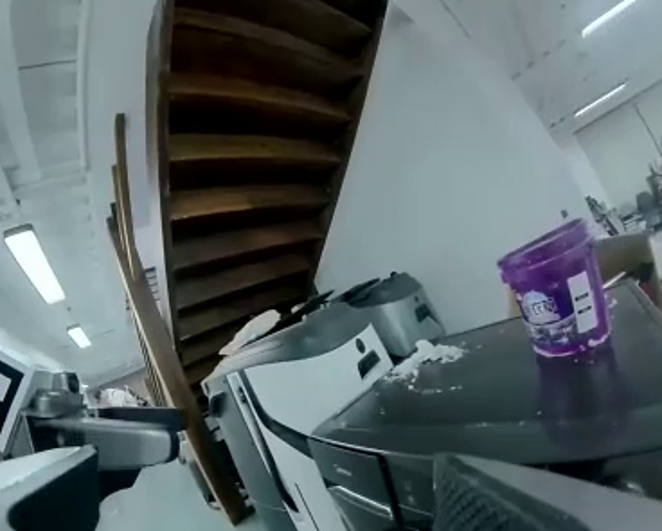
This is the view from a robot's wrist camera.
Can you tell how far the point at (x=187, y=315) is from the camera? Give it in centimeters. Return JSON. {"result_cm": 159.2}
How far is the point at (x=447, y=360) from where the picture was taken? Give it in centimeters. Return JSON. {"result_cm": 59.2}
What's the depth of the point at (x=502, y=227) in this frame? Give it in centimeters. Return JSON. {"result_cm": 138.4}
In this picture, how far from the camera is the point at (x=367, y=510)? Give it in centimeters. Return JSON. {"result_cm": 35.0}
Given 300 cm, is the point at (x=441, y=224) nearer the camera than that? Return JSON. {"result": true}
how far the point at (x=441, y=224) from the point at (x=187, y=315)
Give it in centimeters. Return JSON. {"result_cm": 164.2}
